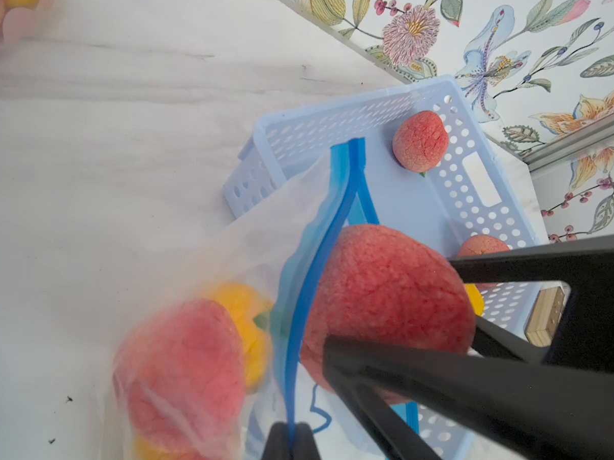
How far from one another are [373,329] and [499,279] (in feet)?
0.169

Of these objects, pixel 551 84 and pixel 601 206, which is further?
pixel 601 206

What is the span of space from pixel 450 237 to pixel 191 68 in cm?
36.1

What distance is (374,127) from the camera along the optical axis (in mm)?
418

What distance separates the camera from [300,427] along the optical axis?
0.088 metres

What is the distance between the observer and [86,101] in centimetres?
23.8

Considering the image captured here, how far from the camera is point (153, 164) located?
251mm

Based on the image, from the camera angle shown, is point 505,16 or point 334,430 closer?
point 334,430

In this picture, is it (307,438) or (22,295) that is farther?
(22,295)

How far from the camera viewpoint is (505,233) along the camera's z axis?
1.449 feet

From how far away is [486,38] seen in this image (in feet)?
1.836

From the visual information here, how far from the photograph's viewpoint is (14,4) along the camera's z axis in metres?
0.200

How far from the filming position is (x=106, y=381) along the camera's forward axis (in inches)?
7.46

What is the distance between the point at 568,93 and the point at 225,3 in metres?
0.641

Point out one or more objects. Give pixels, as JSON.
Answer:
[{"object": "clear zip-top bag", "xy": [208, 271]}]

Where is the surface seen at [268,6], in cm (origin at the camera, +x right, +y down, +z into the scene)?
(-4.5, -23.4, 39.8)

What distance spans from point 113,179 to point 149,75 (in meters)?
0.095

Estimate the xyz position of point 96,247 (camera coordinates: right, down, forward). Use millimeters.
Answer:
(-134, 11, 210)
